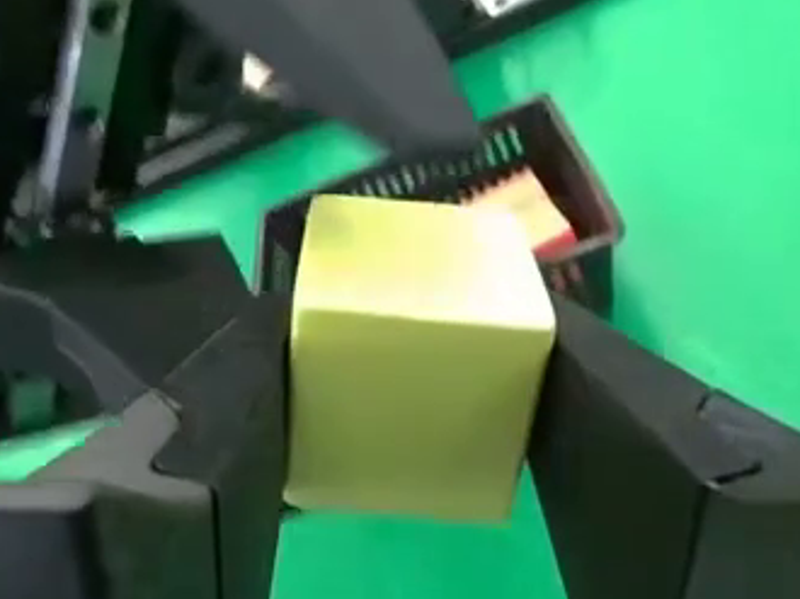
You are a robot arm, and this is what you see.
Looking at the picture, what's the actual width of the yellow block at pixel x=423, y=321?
3 cm.

